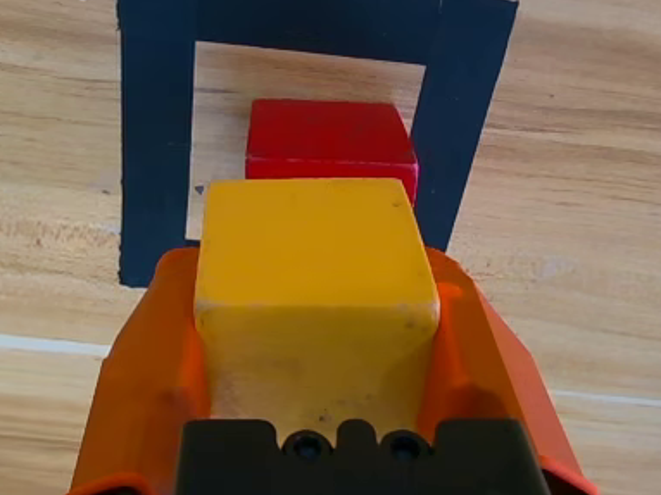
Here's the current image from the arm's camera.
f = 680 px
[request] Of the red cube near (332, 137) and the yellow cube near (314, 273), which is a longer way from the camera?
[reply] The red cube is further.
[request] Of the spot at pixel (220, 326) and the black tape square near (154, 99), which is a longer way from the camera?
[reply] The black tape square near (154, 99) is further.
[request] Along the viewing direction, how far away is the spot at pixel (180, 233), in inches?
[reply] Roughly 8in from the viewpoint.
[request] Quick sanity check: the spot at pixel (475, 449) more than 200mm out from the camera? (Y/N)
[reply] N
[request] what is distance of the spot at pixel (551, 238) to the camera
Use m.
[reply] The camera is 0.21m from the spot at pixel (551, 238).
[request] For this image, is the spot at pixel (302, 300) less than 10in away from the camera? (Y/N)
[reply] Y
